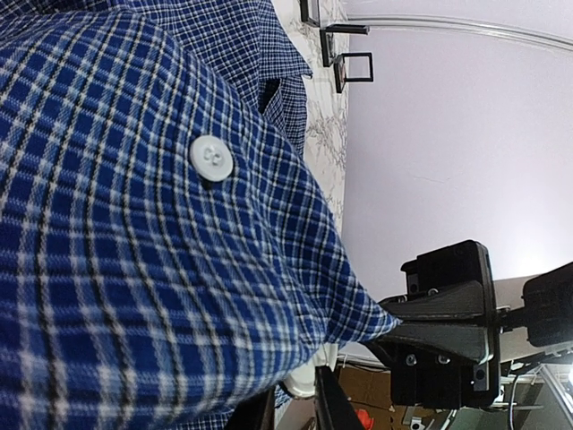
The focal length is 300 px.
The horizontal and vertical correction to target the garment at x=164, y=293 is 0.021m left and 0.058m up.
